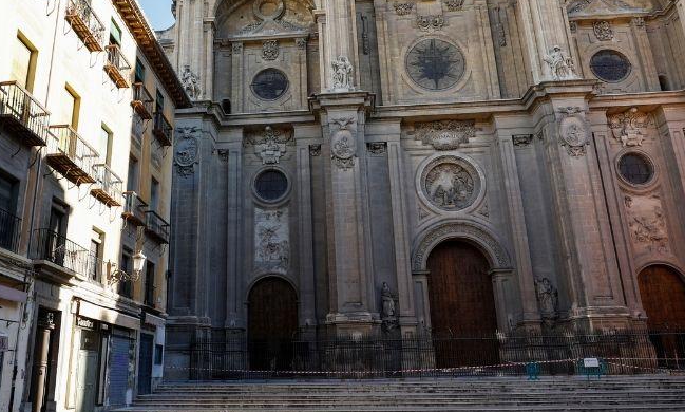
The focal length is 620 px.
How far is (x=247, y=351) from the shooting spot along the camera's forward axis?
26.6 m

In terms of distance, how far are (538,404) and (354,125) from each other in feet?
45.8

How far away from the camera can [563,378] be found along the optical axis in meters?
20.4

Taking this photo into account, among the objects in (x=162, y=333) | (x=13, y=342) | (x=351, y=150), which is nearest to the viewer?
(x=13, y=342)

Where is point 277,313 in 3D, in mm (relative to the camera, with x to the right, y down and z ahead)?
(-2971, 4655, 27403)

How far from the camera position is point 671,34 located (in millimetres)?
31897

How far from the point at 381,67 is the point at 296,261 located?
10675mm

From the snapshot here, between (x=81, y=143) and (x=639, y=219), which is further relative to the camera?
(x=639, y=219)

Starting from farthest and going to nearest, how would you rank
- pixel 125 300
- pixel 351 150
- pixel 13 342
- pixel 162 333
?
pixel 351 150 > pixel 162 333 > pixel 125 300 > pixel 13 342

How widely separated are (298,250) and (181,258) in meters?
5.23

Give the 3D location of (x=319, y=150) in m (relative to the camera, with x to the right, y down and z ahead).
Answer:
(-1.18, -2.62, 29.03)

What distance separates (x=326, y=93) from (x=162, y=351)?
12957 mm

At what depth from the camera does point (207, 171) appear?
2735 centimetres

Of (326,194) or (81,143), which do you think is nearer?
(81,143)

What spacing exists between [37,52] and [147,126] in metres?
7.70

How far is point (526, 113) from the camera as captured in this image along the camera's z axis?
29625 millimetres

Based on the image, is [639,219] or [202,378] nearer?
[202,378]

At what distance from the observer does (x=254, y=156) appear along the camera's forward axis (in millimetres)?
29320

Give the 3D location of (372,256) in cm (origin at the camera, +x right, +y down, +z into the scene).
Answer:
(112, 206, 2668)

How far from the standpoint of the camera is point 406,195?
2889 centimetres

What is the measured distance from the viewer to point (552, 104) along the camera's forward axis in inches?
1105

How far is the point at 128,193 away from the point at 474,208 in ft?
52.1

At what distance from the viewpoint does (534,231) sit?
28.3 meters
